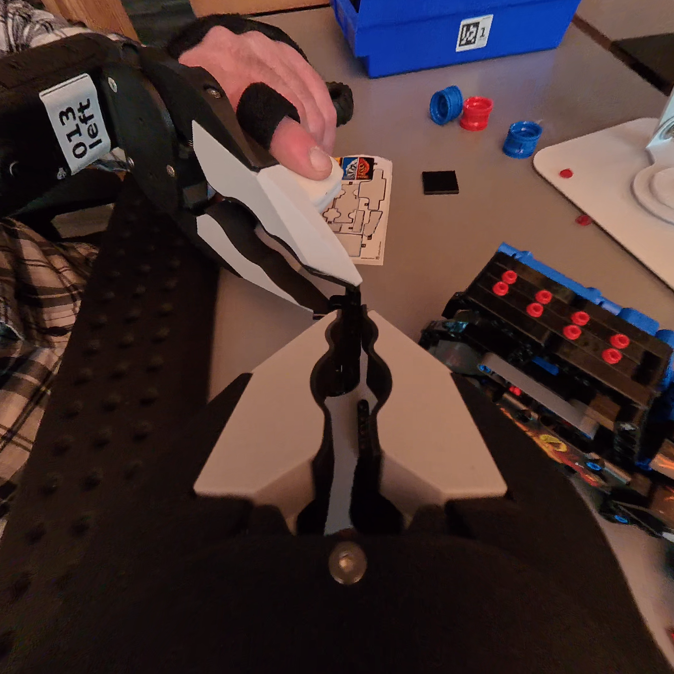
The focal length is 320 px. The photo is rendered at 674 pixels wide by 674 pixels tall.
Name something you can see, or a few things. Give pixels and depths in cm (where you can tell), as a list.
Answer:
- half-built truck [567, 353]: 12.0 cm
- blue bin [465, 4]: 36.9 cm
- short black beam [364, 423]
- black square tile [440, 182]: 30.7 cm
- sticker sheet [366, 205]: 30.4 cm

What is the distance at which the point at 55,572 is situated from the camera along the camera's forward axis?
0.519 ft

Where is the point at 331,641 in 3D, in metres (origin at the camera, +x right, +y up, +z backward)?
(-0.001, -0.040, -0.041)

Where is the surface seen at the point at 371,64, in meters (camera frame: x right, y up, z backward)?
(0.046, 0.348, -0.410)

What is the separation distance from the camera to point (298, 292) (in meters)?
0.176

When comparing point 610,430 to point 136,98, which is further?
point 136,98

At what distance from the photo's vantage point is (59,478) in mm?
182

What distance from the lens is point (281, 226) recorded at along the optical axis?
148 millimetres

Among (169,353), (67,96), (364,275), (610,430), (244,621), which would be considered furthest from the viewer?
(364,275)

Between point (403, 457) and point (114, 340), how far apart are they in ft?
0.753

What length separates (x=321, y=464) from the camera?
0.071 m

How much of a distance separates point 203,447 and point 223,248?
0.146 metres

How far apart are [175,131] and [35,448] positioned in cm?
19.3

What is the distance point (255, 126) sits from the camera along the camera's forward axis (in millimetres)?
150

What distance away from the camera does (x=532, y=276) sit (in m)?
0.136

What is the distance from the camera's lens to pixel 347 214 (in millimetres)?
299

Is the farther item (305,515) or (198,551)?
(305,515)

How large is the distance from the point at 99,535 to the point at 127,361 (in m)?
0.182
